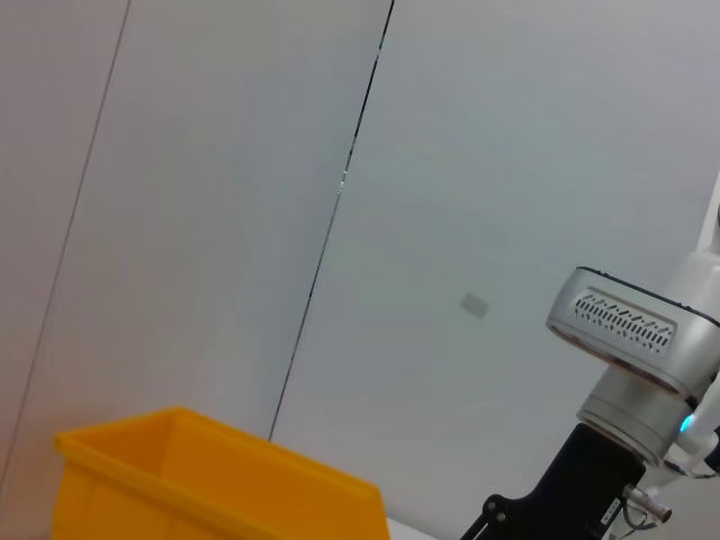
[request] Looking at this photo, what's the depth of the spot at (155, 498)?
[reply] The spot at (155, 498) sits about 0.417 m away.
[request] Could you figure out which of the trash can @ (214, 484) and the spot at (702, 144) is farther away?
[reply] The spot at (702, 144) lies farther out.
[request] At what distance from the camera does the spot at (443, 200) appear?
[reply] 0.808 m, roughly.
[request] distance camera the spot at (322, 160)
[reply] Maybe 0.788 m.
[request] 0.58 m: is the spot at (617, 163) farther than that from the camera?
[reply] Yes
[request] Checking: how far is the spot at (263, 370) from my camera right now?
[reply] 0.801 m or so.
